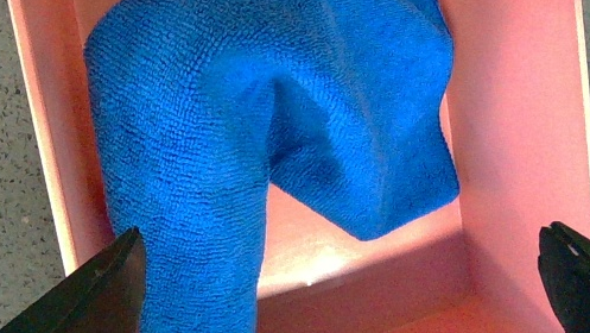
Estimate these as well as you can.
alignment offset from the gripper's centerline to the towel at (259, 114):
Left 1 in; down 1 in.
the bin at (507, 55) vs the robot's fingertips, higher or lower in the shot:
Higher.
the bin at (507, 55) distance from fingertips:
8 in.
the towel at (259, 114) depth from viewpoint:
8 in.
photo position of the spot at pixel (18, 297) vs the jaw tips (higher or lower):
Lower.
